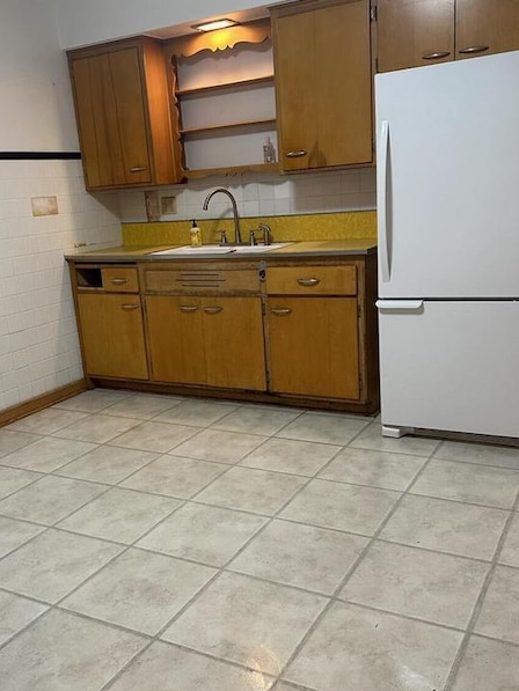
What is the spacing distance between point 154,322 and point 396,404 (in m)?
1.63

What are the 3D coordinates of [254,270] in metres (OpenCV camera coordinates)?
(-0.03, -0.41, 3.83)

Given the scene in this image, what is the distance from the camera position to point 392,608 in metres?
2.08

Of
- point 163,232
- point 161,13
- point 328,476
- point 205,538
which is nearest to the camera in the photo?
point 205,538

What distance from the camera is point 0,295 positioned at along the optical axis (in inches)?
156

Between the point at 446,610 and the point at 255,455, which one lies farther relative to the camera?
the point at 255,455

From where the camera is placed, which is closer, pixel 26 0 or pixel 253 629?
pixel 253 629

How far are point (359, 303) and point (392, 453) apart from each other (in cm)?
79

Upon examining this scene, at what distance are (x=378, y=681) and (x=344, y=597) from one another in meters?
0.37

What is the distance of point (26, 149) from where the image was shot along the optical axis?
4143 mm

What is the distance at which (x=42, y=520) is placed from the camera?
2.78 m

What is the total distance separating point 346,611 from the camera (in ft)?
6.82

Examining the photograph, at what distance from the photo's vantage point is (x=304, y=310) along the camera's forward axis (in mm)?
3717

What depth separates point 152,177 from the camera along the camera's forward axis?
4.37 meters

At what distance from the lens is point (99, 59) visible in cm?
434

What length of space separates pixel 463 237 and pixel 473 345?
0.47 metres

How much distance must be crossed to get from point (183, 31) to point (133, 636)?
3551 millimetres

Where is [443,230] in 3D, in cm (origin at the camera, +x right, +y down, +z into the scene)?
(79, -50, 307)

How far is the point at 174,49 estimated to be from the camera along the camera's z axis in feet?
14.4

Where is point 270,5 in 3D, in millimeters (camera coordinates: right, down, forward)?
(55, -1827, 3771)

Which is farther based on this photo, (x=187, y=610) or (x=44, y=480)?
(x=44, y=480)

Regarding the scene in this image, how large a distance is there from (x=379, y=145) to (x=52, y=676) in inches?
96.5

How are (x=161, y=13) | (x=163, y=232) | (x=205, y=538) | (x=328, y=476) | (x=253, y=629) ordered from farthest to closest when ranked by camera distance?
(x=163, y=232) > (x=161, y=13) > (x=328, y=476) > (x=205, y=538) > (x=253, y=629)
